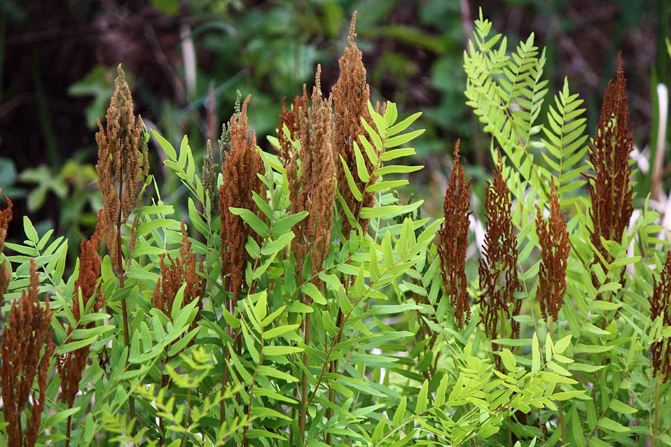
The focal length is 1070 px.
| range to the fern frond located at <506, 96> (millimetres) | 1384 |
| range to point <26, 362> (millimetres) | 1085 |
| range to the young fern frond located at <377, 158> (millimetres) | 1171 |
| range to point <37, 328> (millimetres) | 1078 |
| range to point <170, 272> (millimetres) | 1170 |
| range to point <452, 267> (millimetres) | 1255 |
